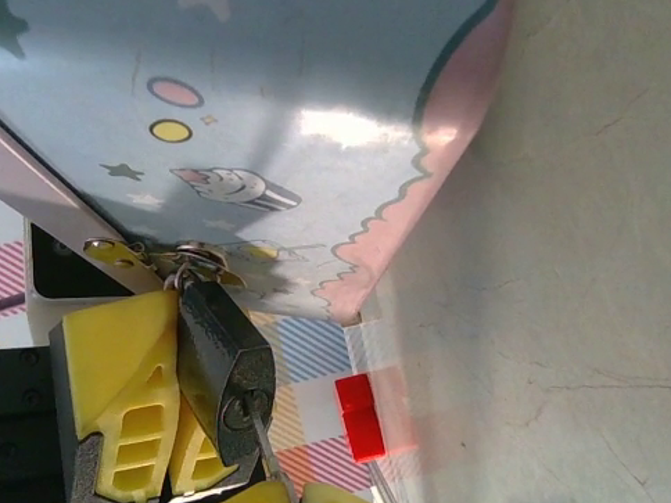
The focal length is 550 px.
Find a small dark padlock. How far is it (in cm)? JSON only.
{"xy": [225, 356], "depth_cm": 10.8}
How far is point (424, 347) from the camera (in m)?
0.29
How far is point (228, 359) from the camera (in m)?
0.11
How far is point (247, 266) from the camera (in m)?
0.14
